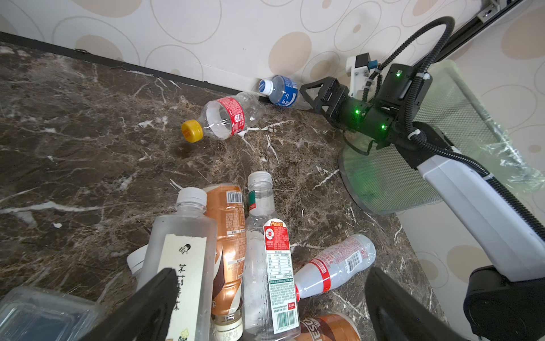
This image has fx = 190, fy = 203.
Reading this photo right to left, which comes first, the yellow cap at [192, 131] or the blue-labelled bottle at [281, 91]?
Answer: the blue-labelled bottle
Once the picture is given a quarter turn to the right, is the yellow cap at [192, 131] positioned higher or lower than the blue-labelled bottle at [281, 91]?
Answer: higher
